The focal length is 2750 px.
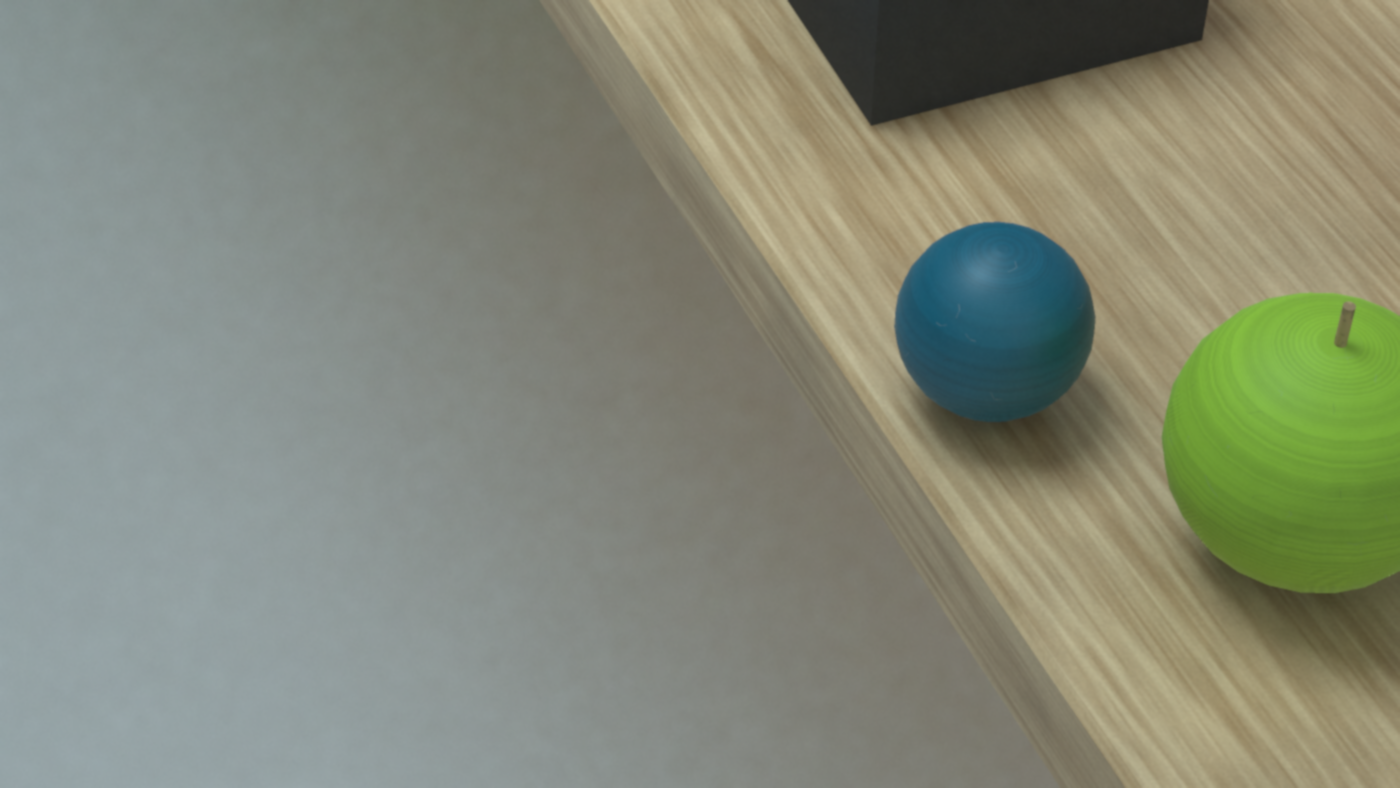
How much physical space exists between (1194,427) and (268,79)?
116.6cm

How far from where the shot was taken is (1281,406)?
0.530 meters

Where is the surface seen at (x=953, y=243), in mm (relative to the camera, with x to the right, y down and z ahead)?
(53, -32, 579)

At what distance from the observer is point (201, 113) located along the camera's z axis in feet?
5.297

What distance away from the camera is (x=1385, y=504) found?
52.8cm

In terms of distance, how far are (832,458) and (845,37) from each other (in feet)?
2.532

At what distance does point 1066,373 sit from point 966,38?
114mm

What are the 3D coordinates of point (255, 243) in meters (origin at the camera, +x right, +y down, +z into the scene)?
(-0.249, -0.084, 1.538)

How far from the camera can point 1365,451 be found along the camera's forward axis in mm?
526

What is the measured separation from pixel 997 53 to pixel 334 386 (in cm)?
84.4

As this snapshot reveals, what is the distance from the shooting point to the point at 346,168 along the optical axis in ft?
5.188

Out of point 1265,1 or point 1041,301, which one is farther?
point 1265,1

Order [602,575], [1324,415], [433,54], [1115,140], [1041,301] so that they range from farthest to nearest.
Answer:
[433,54] → [602,575] → [1115,140] → [1041,301] → [1324,415]

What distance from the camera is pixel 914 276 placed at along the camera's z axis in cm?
58.1

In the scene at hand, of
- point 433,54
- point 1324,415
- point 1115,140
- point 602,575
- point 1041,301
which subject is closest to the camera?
point 1324,415

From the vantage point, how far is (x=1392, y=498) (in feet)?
1.733

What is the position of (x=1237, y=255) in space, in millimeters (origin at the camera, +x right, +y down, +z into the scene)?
(124, -32, 635)

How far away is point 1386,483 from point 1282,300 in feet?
0.149

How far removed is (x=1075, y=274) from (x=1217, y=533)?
0.067m

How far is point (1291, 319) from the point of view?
54.2cm

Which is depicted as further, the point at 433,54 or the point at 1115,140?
the point at 433,54

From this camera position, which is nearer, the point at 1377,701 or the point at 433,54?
the point at 1377,701

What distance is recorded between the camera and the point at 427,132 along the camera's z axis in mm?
1604
